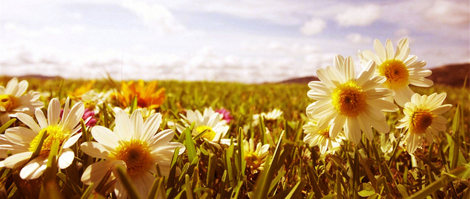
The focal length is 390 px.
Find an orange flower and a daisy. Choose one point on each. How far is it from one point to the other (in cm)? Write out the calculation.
Orange flower: at (142, 94), depth ≈ 32.8 cm
Daisy: at (350, 100), depth ≈ 17.0 cm
Offset across the image ≈ 12.8 cm
Depth offset = 32.8 - 17.0 = 15.8 cm
Distance = √(offset across the image² + depth offset²) = √(12.8² + 15.8²) = 20.3 cm
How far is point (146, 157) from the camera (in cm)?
15.9
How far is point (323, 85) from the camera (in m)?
0.17
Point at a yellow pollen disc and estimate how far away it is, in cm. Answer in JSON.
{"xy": [134, 156], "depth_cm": 15.6}
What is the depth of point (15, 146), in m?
0.16
